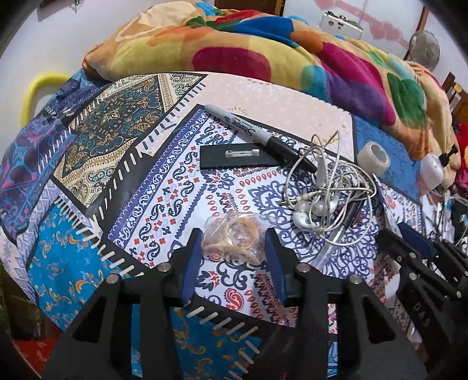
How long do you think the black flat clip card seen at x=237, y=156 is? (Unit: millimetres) ~68 mm
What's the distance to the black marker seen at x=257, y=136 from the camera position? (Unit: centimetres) ~16.0 cm
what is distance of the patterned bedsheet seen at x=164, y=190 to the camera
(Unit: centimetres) ~14.2 cm
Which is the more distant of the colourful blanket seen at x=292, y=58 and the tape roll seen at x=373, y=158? the colourful blanket
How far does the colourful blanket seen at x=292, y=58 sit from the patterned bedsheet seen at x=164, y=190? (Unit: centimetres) ~29.7 cm
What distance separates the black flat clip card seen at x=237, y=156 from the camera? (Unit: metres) ~0.158 m
